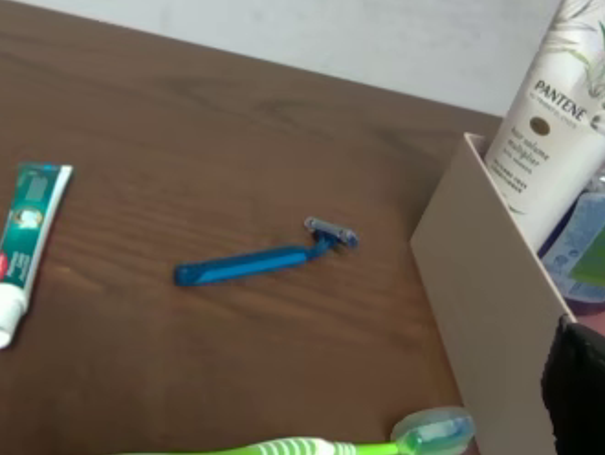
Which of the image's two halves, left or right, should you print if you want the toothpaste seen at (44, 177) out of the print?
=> Right
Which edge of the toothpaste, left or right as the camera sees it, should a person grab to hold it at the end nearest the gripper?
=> Right
